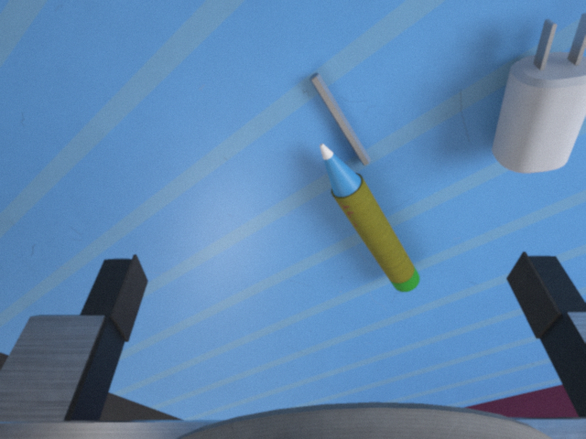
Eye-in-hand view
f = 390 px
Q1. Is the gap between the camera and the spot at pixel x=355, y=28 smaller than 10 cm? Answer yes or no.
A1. no

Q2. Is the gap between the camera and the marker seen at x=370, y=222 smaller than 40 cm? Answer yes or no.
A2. yes

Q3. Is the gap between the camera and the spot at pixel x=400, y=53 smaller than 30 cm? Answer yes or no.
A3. yes

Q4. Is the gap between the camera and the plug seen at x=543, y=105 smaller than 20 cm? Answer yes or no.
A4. yes

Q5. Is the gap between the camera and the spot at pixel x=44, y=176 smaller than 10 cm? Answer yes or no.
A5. no

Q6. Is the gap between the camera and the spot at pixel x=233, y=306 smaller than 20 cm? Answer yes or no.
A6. no

